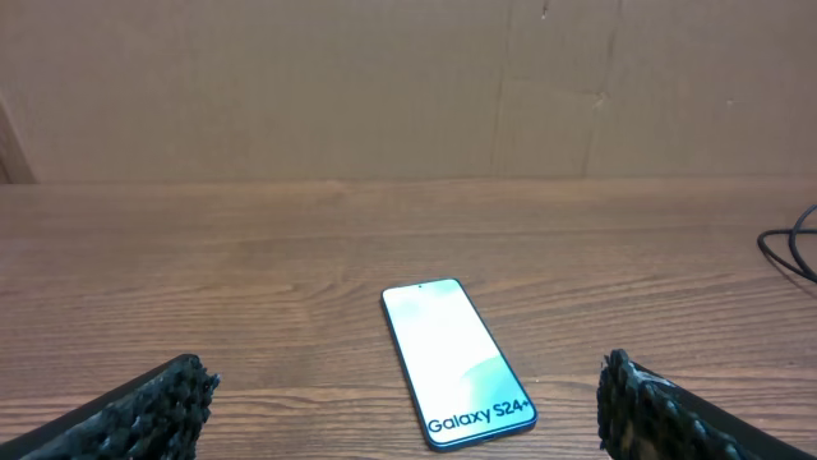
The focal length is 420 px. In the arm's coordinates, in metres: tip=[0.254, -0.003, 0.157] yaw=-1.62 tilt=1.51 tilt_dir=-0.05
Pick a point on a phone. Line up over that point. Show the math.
Phone: pixel (475, 408)
Going straight down, the gripper lands: below the picture
Offset right in the picture: about 0.047 m
Offset up in the picture: about 0.112 m
Picture right, in the arm's axes = (cos(yaw), sin(yaw)) = (cos(-1.62), sin(-1.62)) = (-0.049, -0.999)
Picture up, in the arm's axes = (-sin(yaw), cos(yaw)) = (0.999, -0.049)
Move = offset right * picture right + offset up * picture up = 0.047 * (-0.049, -0.999) + 0.112 * (0.999, -0.049) = (0.110, -0.052) m
New position = tip + move = (0.254, -0.003) + (0.110, -0.052) = (0.364, -0.055) m
Length of the move = sqrt(0.110^2 + (-0.052)^2) = 0.122 m
Lined up before moving (within 0.02 m)? 0.122 >= 0.02, so no
